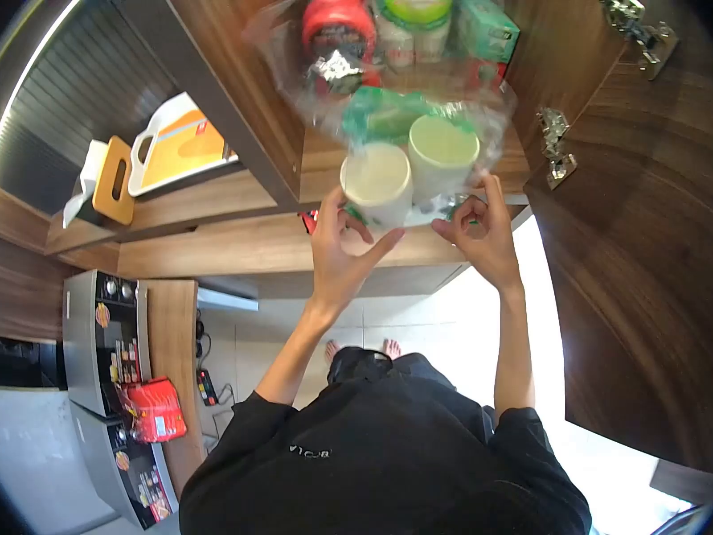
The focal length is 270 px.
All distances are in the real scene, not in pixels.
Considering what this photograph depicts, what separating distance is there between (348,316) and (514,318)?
124.8 cm

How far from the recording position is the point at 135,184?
417 mm

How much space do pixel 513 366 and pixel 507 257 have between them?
0.161m

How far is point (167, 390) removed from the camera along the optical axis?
711 millimetres

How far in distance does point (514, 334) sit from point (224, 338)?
1.673 m

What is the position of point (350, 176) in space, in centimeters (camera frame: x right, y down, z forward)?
(-0.6, -9.1, 26.3)

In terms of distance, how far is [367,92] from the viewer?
198 mm

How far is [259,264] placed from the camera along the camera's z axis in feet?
2.838

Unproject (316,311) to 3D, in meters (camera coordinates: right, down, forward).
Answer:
(-0.047, 0.052, 0.317)

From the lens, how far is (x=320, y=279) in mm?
311

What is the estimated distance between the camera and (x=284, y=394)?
353 mm

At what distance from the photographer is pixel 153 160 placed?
508 millimetres

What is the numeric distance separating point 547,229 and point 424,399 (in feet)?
1.139

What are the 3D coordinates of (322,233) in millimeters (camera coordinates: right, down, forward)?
(-37, -37, 296)

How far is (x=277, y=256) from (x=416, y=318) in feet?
3.132

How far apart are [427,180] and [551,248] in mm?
202

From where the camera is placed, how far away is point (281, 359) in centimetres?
34.5

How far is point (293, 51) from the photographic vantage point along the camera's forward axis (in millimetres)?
298
